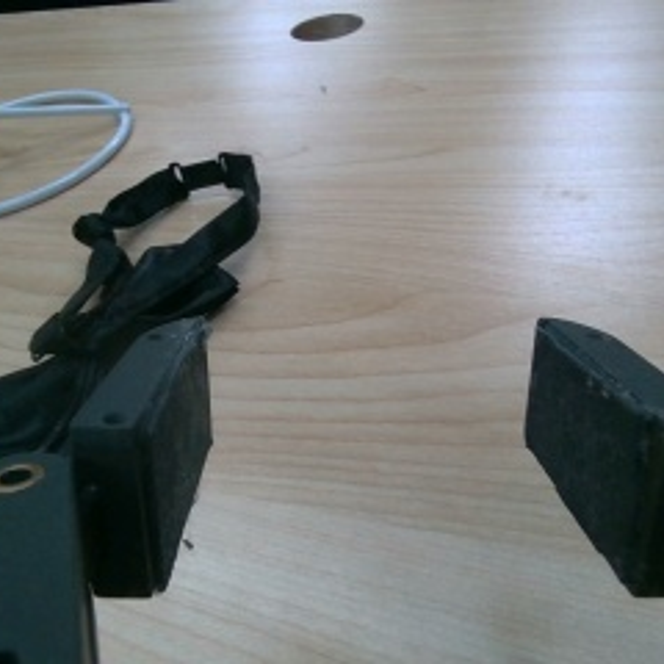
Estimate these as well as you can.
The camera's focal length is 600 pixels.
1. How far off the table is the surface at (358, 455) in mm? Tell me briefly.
Its height is 0 mm.
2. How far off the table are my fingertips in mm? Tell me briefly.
The drop is 55 mm.
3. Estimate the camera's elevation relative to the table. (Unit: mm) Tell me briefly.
It's 139 mm up.
